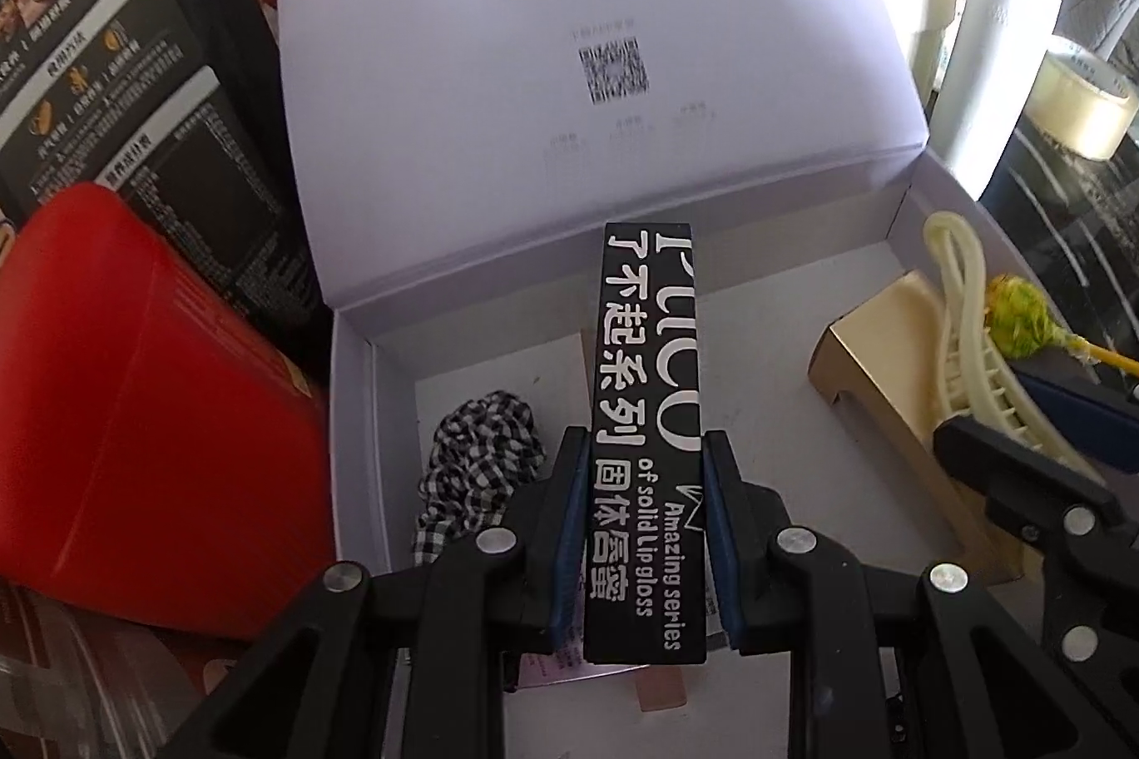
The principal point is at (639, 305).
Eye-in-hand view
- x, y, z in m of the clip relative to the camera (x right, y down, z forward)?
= (0.091, 0.005, 0.116)
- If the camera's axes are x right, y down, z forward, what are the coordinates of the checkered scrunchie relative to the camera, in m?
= (-0.045, 0.042, 0.132)
